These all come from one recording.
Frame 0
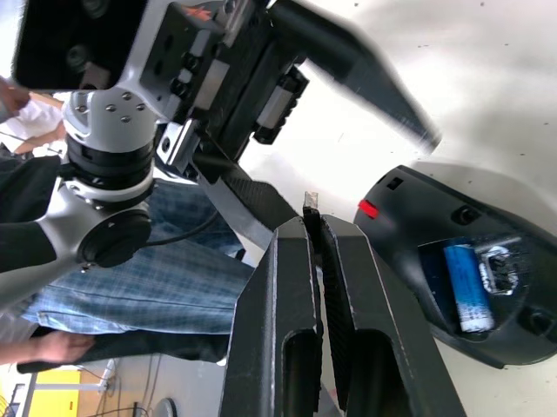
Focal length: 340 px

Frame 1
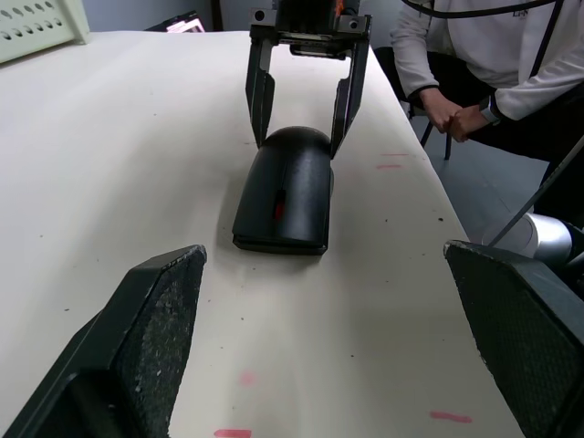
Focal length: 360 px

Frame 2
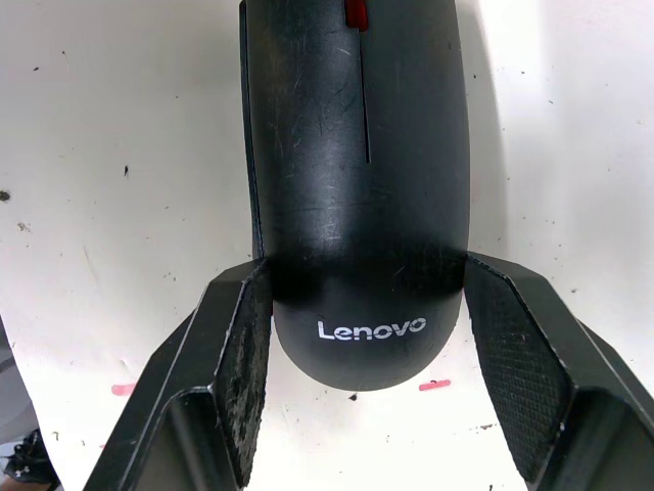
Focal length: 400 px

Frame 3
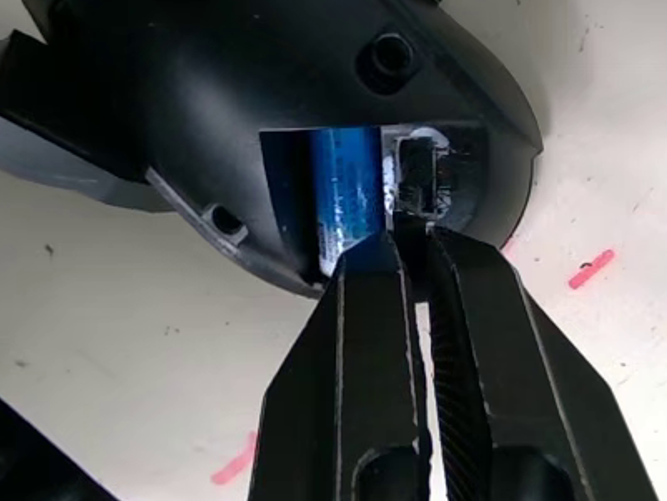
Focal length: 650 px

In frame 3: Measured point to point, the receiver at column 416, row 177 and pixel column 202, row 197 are 3.8 cm apart.
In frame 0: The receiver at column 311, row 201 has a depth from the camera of 12.0 cm.
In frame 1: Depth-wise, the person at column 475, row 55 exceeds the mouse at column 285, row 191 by 68.2 cm.
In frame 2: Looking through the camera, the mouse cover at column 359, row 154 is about 8.3 cm away.
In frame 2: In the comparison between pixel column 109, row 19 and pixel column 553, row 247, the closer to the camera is pixel column 109, row 19.
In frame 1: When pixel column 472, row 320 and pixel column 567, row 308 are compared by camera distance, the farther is pixel column 472, row 320.
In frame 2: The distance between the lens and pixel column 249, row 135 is 11.1 cm.
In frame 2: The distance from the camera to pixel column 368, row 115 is 8.3 cm.
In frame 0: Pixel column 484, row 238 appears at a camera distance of 13.5 cm.
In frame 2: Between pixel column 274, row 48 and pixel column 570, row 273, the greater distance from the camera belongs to pixel column 570, row 273.
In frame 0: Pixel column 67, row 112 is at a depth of 20.2 cm.
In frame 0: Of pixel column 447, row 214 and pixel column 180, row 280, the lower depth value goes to pixel column 447, row 214.
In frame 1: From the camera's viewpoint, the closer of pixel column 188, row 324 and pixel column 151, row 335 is pixel column 151, row 335.
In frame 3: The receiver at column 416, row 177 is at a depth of 11.2 cm.
